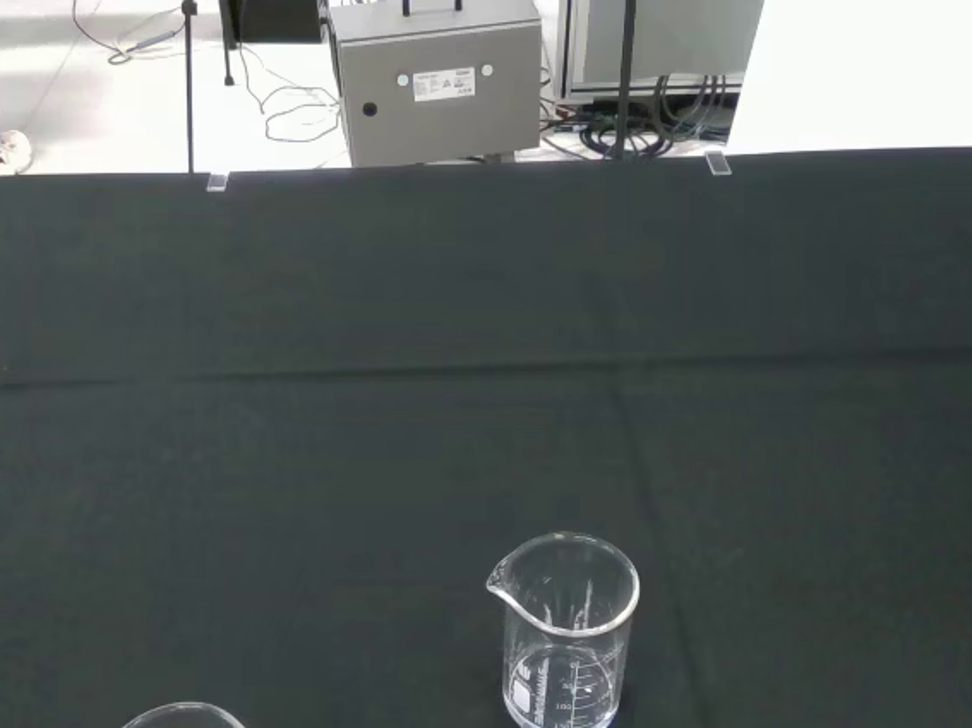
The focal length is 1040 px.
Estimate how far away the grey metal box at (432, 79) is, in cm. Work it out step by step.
Actual size ≈ 39.2 cm
Endpoints: (340, 87), (538, 71)
Apparent size = √((538 - 340)² + (87 - 71)²) = 199 px
Depth = focal length × actual size / apparent size = 1040 × 39.2 / 199 = 204.9 cm
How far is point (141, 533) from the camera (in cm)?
67.9
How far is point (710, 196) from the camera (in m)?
1.01
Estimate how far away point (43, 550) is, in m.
0.67
